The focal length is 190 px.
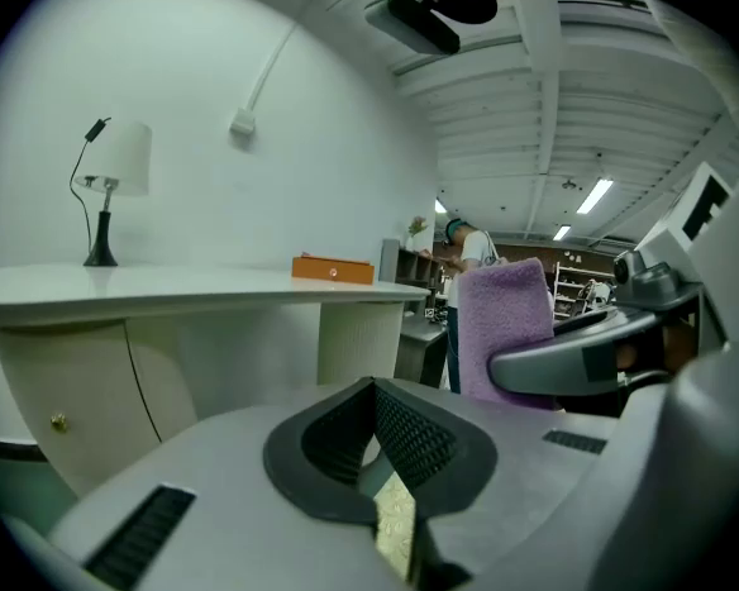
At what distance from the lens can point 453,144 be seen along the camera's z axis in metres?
1.90

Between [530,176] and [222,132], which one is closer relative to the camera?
[222,132]

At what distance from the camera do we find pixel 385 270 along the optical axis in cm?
131.4

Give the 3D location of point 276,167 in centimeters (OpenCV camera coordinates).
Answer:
(-39.7, -53.9, 67.0)

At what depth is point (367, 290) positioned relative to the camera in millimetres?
412

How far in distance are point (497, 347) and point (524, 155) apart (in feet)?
9.90

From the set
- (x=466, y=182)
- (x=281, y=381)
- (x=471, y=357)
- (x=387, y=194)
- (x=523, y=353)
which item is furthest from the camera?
(x=466, y=182)

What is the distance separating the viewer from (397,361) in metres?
1.29

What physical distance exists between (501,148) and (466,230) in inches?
61.66

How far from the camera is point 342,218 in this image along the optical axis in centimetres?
100.4

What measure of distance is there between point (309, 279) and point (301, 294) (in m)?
0.24

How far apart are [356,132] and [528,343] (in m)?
1.32

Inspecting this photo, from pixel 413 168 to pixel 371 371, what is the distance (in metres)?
1.67

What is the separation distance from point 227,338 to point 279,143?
2.749 ft

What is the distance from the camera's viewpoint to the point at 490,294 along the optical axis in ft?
0.37

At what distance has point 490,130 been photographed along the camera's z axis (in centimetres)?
149.1

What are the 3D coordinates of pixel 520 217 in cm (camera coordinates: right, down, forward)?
(332.6, -169.8, 334.9)

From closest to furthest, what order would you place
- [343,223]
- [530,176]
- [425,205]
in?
[343,223], [425,205], [530,176]

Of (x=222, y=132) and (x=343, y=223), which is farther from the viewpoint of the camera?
(x=343, y=223)

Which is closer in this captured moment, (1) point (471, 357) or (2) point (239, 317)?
(1) point (471, 357)

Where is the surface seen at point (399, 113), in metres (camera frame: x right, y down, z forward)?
(0.242, -1.505, 1.193)

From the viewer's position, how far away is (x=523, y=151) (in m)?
1.60

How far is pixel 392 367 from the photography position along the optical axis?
0.65m
